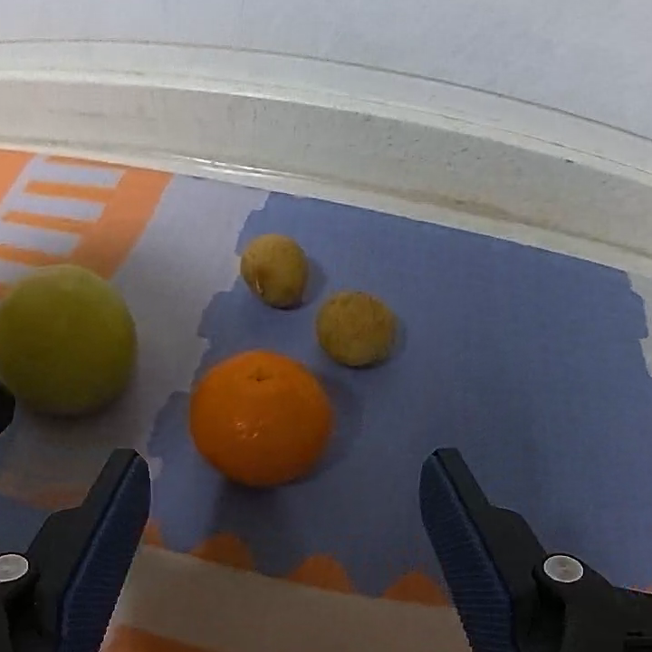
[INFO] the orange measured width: 3.9 centimetres
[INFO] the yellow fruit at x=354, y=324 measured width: 2.7 centimetres
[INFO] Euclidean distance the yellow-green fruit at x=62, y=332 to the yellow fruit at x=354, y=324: 9.3 centimetres
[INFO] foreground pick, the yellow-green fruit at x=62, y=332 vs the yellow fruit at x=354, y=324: the yellow-green fruit
